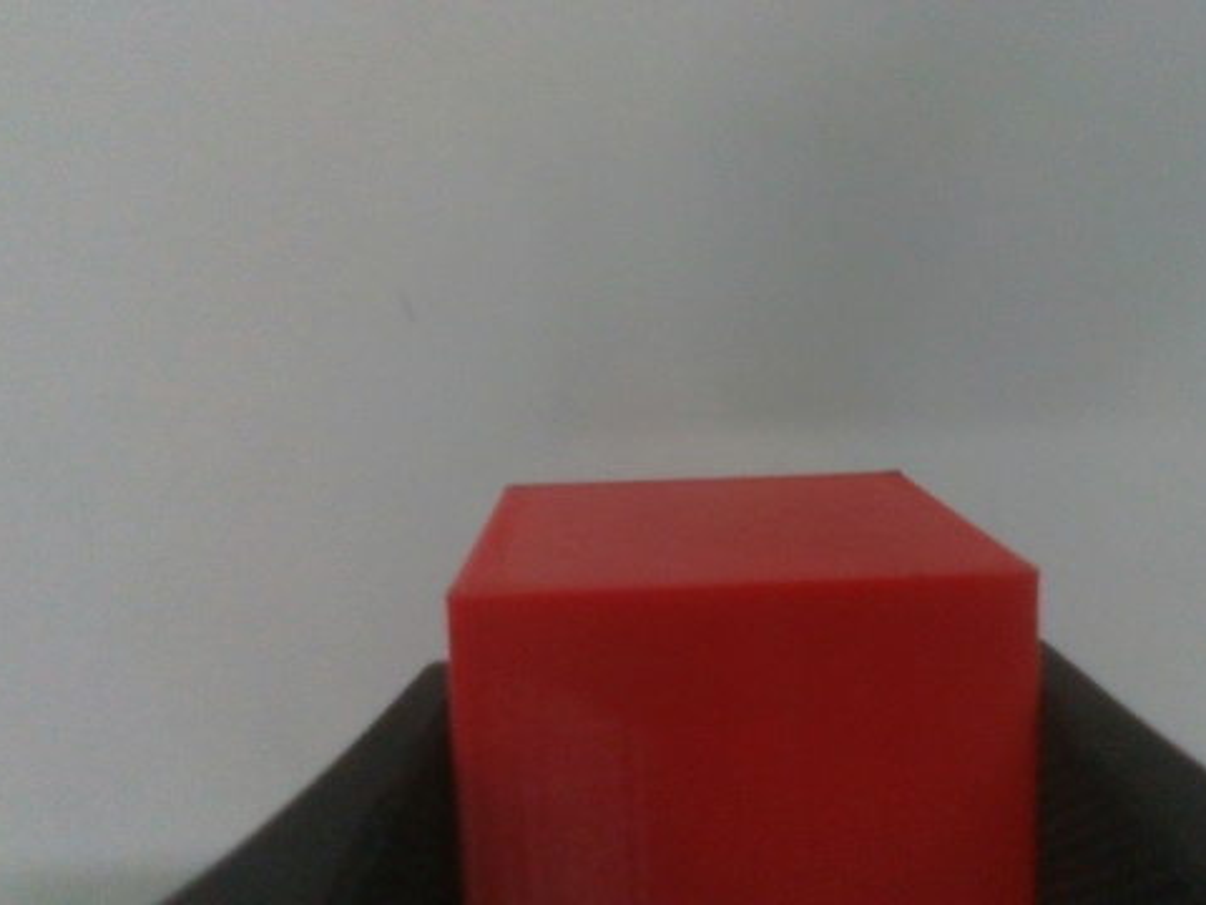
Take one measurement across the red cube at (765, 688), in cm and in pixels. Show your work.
Physical size ≈ 5.2 cm
Edge pixels: (453, 688), (1036, 688)
Size in the image = 1036 - 453 = 583 px
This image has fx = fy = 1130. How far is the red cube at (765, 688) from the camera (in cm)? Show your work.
Depth = focal length · physical size / size in the image = 1130 · 5.2 / 583 = 10.1 cm
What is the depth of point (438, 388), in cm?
18.4
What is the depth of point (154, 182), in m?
0.175
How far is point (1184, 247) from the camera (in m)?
0.194
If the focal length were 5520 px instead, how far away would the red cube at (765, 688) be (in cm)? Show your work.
Depth = focal length · physical size / size in the image = 5520 · 5.2 / 583 = 49.2 cm
